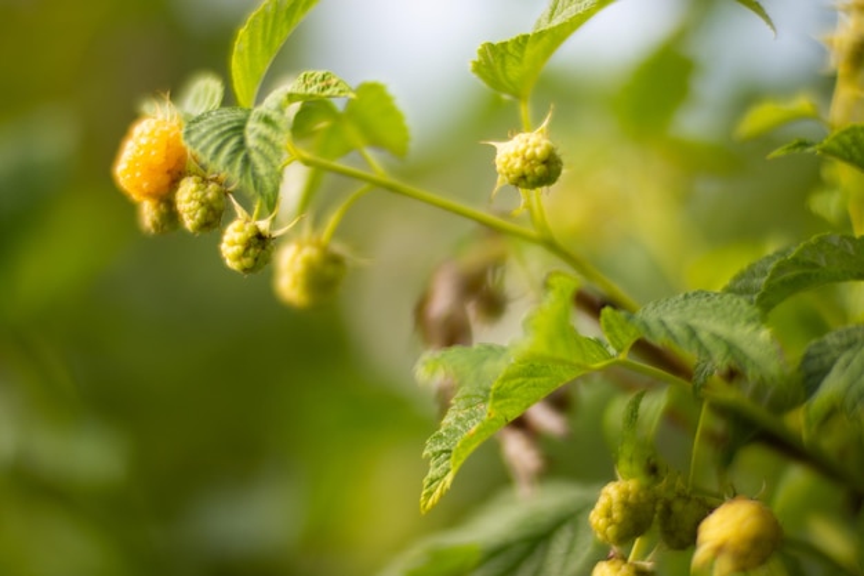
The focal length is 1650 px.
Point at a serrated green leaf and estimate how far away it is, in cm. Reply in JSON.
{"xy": [509, 384], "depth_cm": 30.8}
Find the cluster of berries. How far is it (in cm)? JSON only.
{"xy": [204, 212], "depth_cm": 33.1}
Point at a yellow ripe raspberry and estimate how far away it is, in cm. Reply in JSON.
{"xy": [151, 158], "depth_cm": 34.1}
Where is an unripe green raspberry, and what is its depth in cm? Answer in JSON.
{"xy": [308, 272], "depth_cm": 39.4}
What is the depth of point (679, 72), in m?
0.496
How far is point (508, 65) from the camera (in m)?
0.346
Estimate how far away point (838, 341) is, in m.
0.324
